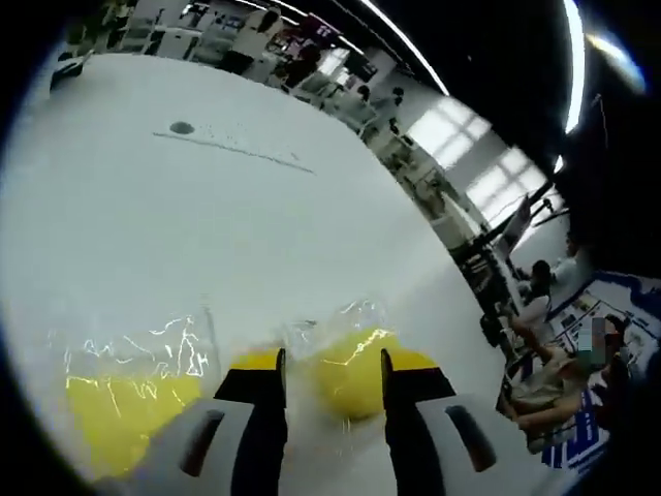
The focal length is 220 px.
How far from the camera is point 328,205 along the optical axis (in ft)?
1.12

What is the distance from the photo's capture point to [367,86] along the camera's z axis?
2.48 meters

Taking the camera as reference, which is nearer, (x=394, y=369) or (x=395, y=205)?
(x=394, y=369)

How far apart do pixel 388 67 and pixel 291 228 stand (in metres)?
6.89

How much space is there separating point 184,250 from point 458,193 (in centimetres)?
487.8

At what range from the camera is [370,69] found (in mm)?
2562

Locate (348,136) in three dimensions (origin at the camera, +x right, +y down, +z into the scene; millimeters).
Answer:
(54, -441, 786)

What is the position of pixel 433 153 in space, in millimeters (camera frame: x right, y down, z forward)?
(2261, -2183, 4334)

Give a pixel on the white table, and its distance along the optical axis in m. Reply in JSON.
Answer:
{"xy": [207, 217], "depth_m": 0.187}

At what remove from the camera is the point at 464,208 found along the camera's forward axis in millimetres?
3950

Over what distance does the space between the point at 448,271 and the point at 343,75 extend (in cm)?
349.7

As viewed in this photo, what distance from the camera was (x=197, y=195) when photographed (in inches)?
7.60

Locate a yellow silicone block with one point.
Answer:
(349, 370)

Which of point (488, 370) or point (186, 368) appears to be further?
point (488, 370)

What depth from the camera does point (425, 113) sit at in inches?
172.25

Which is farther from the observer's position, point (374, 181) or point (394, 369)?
point (374, 181)

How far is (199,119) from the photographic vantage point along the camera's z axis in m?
0.27

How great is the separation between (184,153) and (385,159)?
15.247 ft

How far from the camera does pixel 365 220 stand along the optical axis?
15.20 inches
